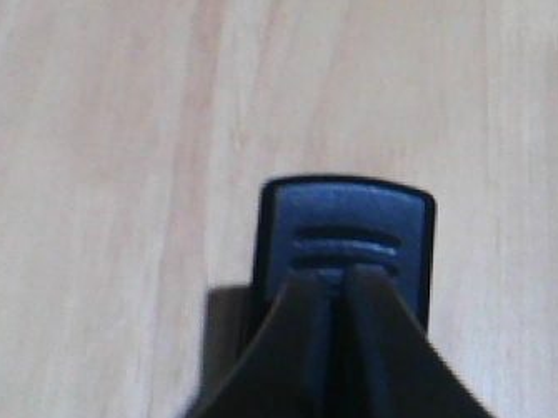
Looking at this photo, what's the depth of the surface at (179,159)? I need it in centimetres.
Roughly 24.1 cm.
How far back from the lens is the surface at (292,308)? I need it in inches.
Roughly 4.1 in.
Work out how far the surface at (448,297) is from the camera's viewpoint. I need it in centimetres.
Roughly 22.7 cm.
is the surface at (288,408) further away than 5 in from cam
No.
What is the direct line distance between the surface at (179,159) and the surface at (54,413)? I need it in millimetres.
Roughly 74 mm.
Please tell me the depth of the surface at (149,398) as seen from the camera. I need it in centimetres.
Roughly 21.9 cm.
